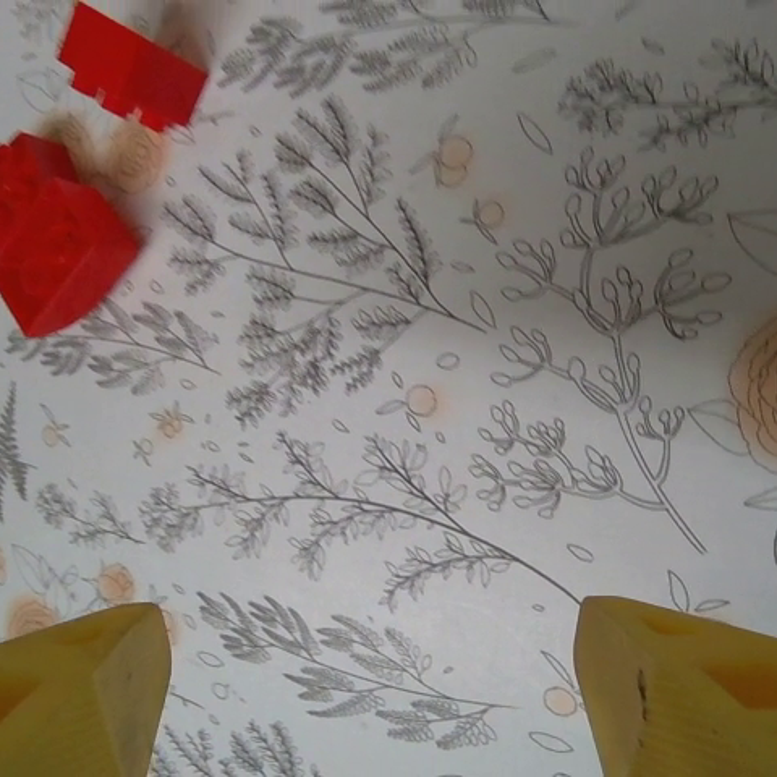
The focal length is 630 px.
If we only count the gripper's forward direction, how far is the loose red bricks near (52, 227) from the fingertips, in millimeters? 147 mm
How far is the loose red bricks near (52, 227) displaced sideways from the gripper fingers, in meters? left by 0.106 m
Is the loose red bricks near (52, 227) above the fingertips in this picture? yes
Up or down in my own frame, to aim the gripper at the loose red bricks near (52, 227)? up
